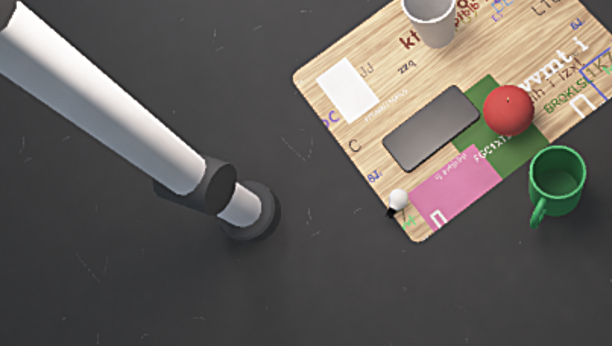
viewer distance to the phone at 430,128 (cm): 101.4
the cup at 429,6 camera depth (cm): 104.2
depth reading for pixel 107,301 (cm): 110.5
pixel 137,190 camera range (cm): 114.5
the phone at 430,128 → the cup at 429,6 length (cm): 19.2
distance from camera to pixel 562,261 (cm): 90.7
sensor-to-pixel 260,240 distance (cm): 104.8
